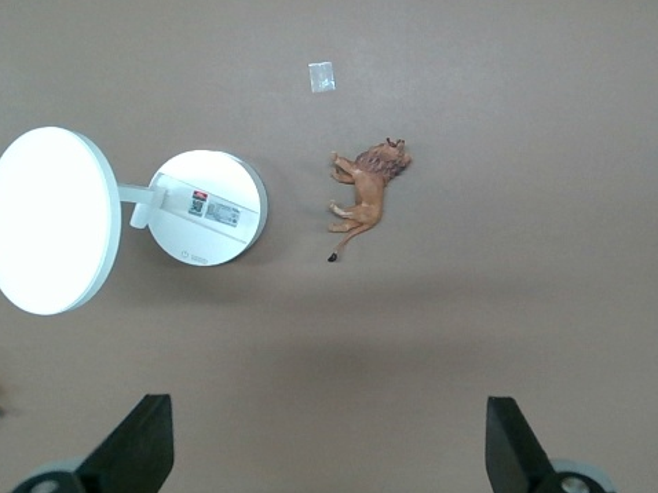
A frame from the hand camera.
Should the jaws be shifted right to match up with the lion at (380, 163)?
yes
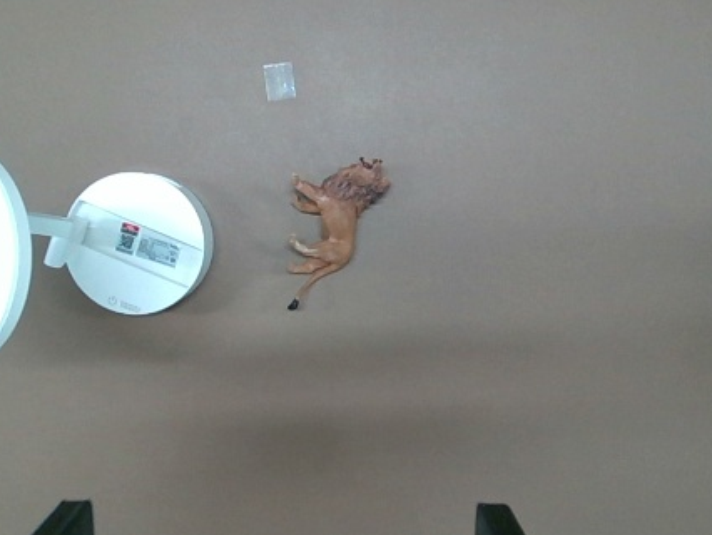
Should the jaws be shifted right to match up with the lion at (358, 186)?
yes
